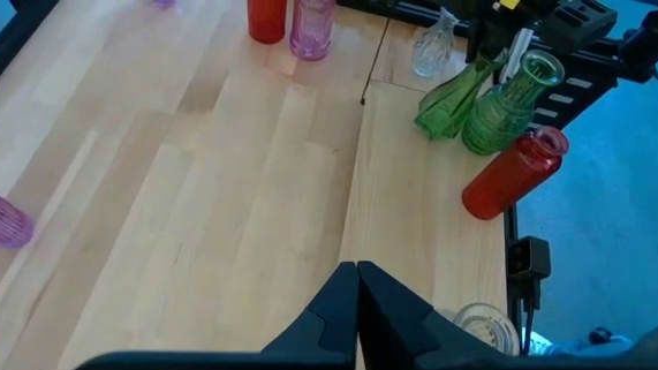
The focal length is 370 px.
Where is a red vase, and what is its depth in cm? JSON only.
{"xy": [529, 160], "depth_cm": 37.1}
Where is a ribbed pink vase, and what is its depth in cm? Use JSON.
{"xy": [309, 34], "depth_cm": 56.6}
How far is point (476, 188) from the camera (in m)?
0.444
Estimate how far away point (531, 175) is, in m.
0.377
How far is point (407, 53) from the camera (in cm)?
63.7
